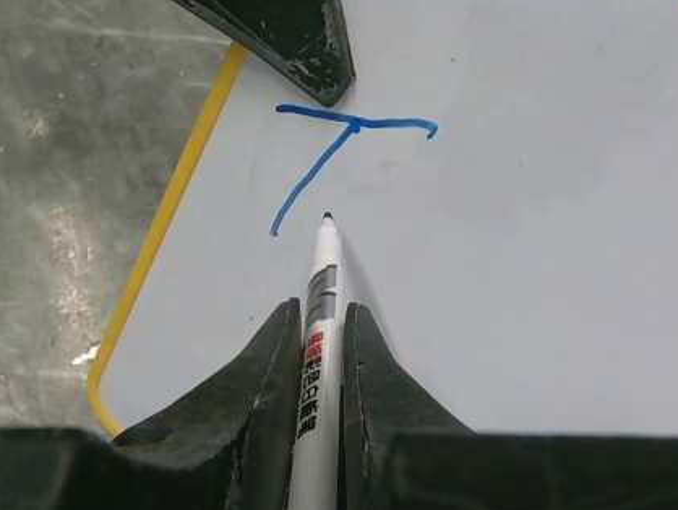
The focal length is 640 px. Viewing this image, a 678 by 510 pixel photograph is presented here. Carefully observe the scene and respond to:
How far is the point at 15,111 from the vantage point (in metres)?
0.356

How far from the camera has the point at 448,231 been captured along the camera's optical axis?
20.7cm

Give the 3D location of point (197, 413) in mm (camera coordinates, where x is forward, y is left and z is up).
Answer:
(86, 19, -21)

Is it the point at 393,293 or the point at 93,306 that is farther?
the point at 93,306

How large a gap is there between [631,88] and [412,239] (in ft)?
0.261

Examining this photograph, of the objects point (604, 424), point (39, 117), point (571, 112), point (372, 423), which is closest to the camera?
point (372, 423)

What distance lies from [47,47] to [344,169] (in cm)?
25.0

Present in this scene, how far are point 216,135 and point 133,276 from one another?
0.244 feet

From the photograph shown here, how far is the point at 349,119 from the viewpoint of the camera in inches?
7.94

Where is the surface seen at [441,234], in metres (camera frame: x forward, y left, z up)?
(0.208, -0.034, 0.007)

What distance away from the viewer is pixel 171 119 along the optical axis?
0.364m

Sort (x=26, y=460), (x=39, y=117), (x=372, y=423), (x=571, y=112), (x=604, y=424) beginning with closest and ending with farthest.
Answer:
1. (x=26, y=460)
2. (x=372, y=423)
3. (x=571, y=112)
4. (x=604, y=424)
5. (x=39, y=117)

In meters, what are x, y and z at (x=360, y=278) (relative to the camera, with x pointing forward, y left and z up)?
(0.224, -0.008, -0.008)

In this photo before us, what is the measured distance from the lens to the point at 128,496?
4.5cm

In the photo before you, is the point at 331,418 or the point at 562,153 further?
the point at 562,153

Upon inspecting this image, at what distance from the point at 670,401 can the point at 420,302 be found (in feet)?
0.285

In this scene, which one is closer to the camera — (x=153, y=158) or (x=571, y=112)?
(x=571, y=112)

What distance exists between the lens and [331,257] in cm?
17.4

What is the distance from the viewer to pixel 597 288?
198 millimetres

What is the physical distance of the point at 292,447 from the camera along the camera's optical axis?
11.3 centimetres

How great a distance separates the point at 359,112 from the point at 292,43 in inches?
1.16

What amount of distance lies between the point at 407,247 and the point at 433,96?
2.01 inches

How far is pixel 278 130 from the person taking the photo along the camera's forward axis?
211 millimetres
